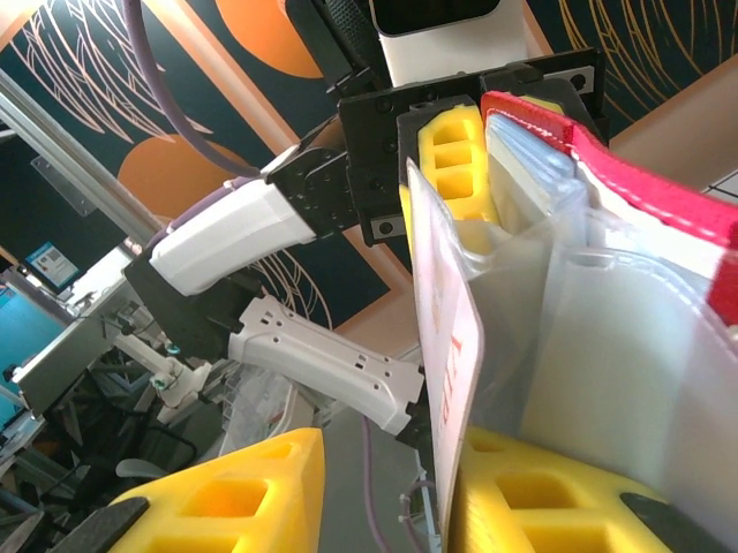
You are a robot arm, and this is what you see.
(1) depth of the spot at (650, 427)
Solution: 6.0 cm.
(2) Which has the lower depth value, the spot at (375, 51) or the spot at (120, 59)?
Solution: The spot at (375, 51).
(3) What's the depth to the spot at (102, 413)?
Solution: 295.4 cm.
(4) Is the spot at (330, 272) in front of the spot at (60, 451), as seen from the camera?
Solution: Yes.
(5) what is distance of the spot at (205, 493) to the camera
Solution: 6.9 cm.
